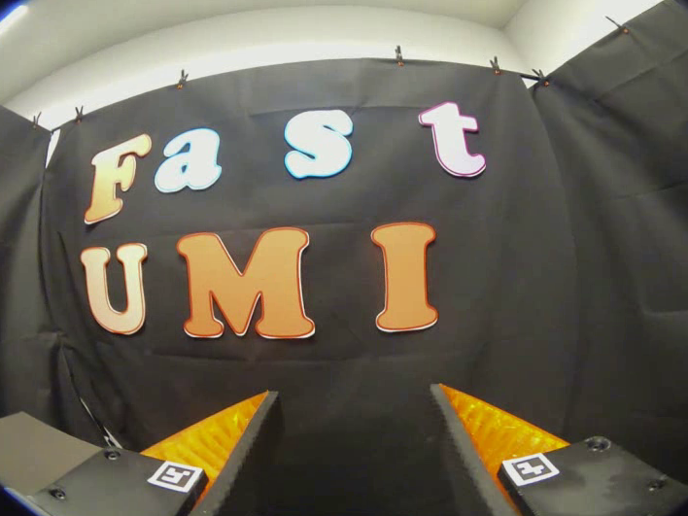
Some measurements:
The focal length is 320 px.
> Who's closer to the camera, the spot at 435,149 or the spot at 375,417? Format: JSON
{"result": "spot at 375,417"}
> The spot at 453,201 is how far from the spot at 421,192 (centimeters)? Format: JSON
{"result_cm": 9.5}
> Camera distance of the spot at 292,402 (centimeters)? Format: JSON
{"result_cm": 76.0}
